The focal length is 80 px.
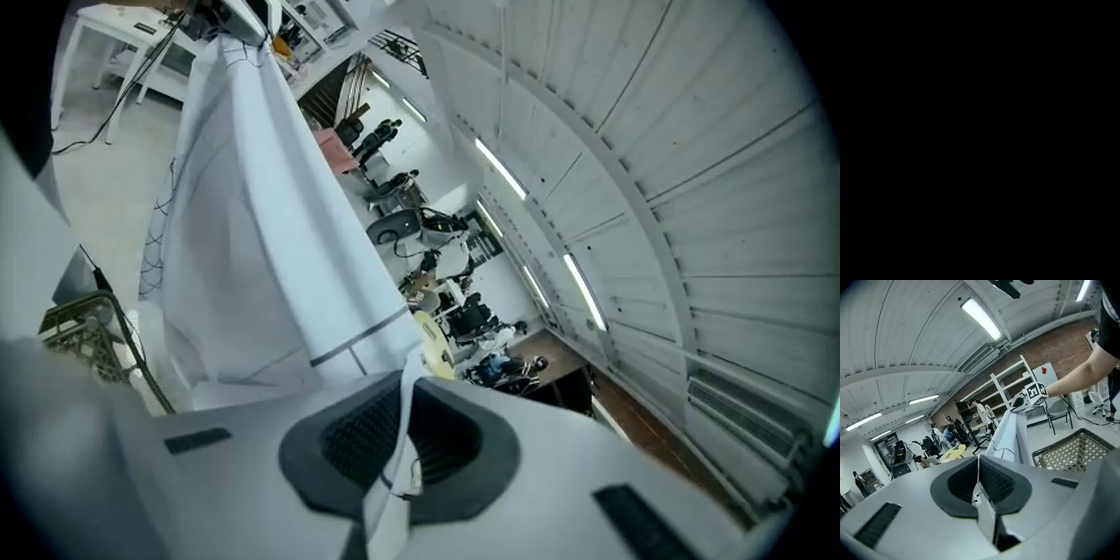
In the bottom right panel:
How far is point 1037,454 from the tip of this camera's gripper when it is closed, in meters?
0.82

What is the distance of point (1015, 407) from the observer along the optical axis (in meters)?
0.42

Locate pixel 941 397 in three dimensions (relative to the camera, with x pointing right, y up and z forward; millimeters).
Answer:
(-1966, 1142, 3799)

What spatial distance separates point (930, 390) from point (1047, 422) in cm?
420.8

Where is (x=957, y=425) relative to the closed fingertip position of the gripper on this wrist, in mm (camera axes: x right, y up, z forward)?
(-832, -143, 2818)

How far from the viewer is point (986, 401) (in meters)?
3.35

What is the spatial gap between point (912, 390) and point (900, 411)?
5.032 feet

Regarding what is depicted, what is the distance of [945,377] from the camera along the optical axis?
2658mm

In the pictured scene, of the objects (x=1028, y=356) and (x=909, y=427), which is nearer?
(x=1028, y=356)

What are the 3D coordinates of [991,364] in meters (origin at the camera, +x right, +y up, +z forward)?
(0.412, 1.961, 2.555)

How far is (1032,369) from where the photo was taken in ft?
6.94

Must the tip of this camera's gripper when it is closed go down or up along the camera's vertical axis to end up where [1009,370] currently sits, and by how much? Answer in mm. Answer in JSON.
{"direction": "up", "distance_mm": 1444}

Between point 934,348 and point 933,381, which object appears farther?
point 933,381

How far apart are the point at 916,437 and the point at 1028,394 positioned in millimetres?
5591

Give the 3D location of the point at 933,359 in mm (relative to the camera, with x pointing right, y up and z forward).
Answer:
(-1117, 1475, 1548)

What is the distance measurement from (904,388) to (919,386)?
48.9cm

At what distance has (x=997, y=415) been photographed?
10.921ft

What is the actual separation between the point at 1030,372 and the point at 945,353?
7.138 ft

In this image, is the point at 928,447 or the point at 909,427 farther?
the point at 909,427

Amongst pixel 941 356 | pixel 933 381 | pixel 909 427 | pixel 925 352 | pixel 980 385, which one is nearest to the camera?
pixel 925 352

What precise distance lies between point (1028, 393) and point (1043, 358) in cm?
287.7

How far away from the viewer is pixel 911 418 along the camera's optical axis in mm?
3612

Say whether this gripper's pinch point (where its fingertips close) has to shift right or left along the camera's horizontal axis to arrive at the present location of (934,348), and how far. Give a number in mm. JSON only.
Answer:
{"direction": "left", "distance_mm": 950}

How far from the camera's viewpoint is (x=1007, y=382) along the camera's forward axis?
2.65 meters

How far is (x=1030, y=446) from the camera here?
163.2cm

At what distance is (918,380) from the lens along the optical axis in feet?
6.21

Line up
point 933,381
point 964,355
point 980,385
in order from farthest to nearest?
point 980,385, point 933,381, point 964,355
